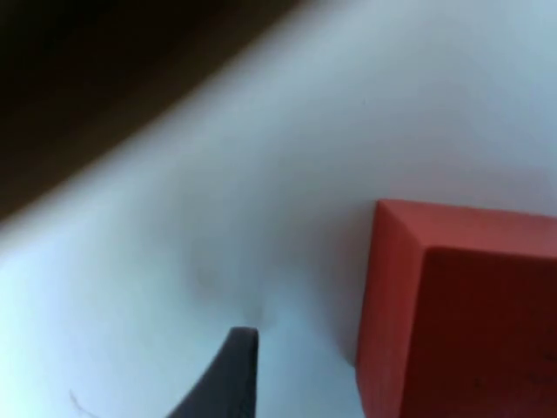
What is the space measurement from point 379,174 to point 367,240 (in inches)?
0.68

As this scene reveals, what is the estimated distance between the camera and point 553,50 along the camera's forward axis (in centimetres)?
12.6

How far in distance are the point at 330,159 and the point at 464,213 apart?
3.4 cm

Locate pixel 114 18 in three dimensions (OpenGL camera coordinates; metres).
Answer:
(-0.038, 0.048, -0.126)

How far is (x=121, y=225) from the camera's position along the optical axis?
0.136 meters

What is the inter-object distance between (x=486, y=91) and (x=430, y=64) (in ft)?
0.049

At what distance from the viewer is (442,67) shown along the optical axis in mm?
127

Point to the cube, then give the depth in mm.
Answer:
(461, 322), 87 mm

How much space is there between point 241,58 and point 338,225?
0.155ft

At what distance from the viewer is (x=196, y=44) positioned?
127mm

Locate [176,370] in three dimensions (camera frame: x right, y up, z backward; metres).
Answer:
(-0.027, -0.040, -0.144)

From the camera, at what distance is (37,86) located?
0.129m

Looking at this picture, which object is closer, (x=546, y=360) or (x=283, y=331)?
(x=546, y=360)

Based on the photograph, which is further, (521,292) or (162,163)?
(162,163)

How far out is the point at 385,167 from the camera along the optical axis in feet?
0.433

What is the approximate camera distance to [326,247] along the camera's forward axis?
5.37 inches

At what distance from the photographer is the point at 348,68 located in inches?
5.02

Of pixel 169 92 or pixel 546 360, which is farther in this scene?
pixel 169 92
